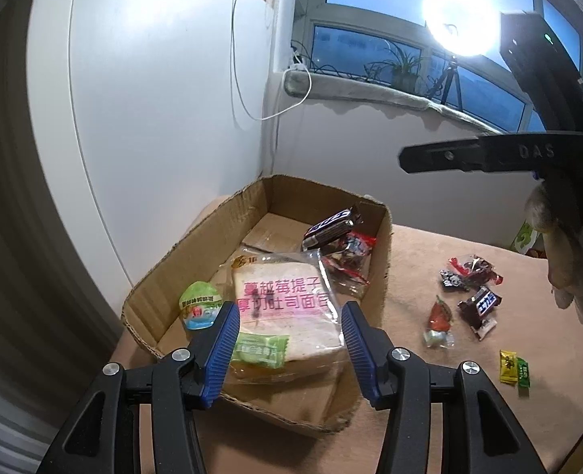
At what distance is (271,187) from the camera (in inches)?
14.01

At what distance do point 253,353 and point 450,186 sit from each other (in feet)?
2.855

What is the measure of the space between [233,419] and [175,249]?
6.26 inches

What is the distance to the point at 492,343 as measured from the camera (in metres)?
0.220

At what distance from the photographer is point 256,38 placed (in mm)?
441

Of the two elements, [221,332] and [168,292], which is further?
[168,292]

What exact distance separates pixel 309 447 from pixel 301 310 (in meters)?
0.119

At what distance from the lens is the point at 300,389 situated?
183 millimetres

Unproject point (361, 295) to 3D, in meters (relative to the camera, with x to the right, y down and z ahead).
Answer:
(0.077, 0.064, 0.261)

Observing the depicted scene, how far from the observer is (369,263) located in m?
0.293

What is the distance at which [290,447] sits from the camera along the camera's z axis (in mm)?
143

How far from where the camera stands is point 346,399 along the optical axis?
14.4 cm

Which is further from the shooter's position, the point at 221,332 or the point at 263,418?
the point at 263,418

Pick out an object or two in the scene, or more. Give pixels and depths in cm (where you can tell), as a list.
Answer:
- dark chocolate bar (332,227): 28.5 cm
- small brown chocolate bar (478,305): 24.1 cm
- shallow open box (377,264)
- red-and-black clear packet (471,274)
- green-lidded jelly cup (198,305): 20.8 cm
- green flat sachet (260,350): 16.2 cm

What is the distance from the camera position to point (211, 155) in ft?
1.321

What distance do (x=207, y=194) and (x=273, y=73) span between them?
1.521 feet

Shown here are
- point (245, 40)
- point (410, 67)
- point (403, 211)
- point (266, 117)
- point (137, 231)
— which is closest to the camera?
point (137, 231)

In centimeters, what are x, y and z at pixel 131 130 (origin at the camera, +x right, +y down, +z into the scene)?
(-16.9, -11.4, 20.6)
